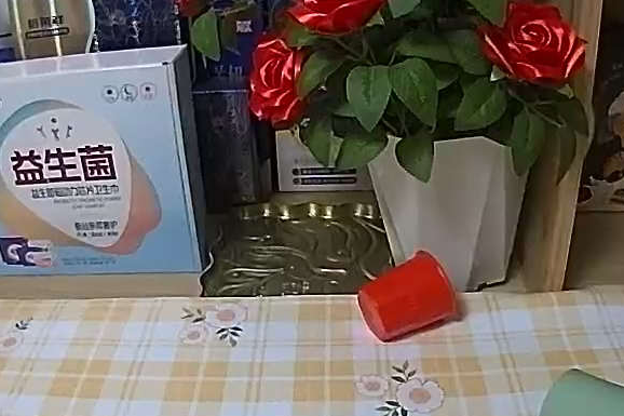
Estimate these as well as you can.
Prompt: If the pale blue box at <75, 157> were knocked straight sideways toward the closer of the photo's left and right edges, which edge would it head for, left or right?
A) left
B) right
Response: A

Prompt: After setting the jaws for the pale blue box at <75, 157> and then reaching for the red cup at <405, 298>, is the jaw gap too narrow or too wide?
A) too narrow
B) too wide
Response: B

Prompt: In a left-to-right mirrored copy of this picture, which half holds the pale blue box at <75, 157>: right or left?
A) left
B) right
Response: B

